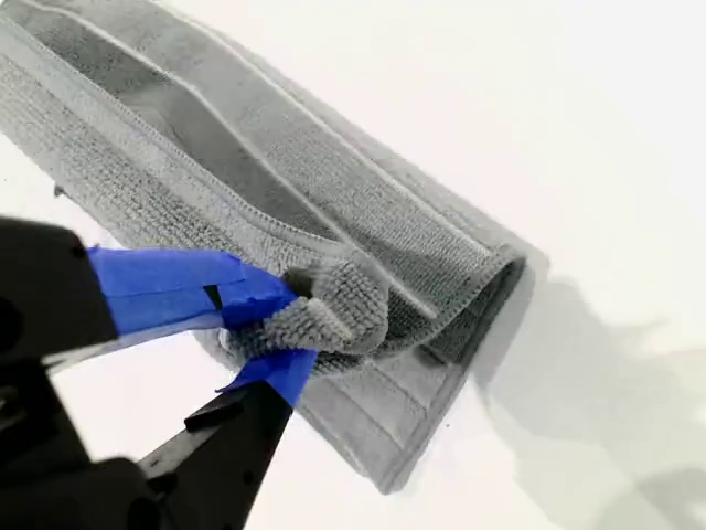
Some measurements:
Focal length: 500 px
So how far away from us is the spot at <472, 214> in this picture?
[A] 0.38 metres [B] 0.18 metres
Answer: B
So how far away from us is the spot at <398, 209> in this picture?
[A] 0.18 metres [B] 0.05 metres [C] 0.07 metres [D] 0.11 metres
Answer: A
So how far away from us is the spot at <487, 372> in this picture?
[A] 0.37 metres [B] 1.40 metres [C] 0.19 metres [D] 0.72 metres
Answer: C
So how far away from us is the spot at <649, 412> in this picture?
[A] 0.16 metres [B] 0.08 metres
Answer: A
